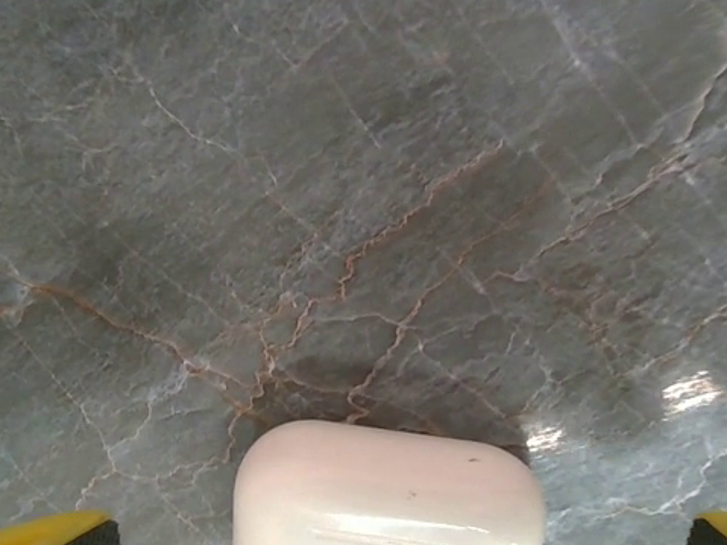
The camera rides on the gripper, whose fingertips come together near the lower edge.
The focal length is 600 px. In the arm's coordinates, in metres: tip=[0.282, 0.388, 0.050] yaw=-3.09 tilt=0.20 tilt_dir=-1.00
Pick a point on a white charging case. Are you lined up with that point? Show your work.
White charging case: at (390, 536)
Spot straight below the gripper: (409, 487)
Error right in the picture ≈ -0.003 m
Error up in the picture ≈ -0.009 m
Picture right, in the arm's axes = (cos(yaw), sin(yaw)) = (cos(-3.09), sin(-3.09)) = (-0.999, -0.052)
Picture up, in the arm's axes = (-sin(yaw), cos(yaw)) = (0.052, -0.999)
Move = error right · picture right + error up · picture up = -0.003 · (-0.999, -0.052) + (-0.009) · (0.052, -0.999) = (0.003, 0.009) m
Goal = tip + move = (0.282, 0.388) + (0.003, 0.009) = (0.285, 0.397) m
Distance to move = √(0.003² + 0.009²) = 0.009 m
Lined up (within 0.02 m)? 0.009 < 0.02, so yes
